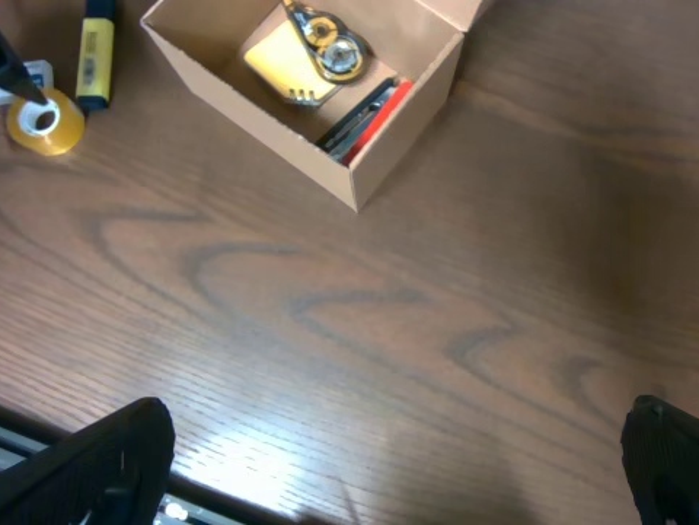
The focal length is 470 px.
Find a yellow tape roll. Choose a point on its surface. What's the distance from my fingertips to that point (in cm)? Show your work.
Where the fingertips would meet: at (389, 434), depth: about 9.5 cm
Yellow tape roll: at (42, 126), depth: about 40.1 cm
Ahead = object depth - fingertip depth = 40.1 - 9.5 = 30.6 cm
Right of the fingertips: about -29.8 cm
Down from the fingertips: about -15.0 cm
Distance = sqrt(ahead^2 + right^2 + down^2) = sqrt(30.6^2 + (-29.8)^2 + (-15.0)^2) = 45.3 cm
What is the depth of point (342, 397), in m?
0.384
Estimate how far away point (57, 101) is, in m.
0.401
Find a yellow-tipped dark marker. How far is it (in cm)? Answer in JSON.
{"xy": [95, 67], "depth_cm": 41.2}
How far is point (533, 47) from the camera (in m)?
0.446
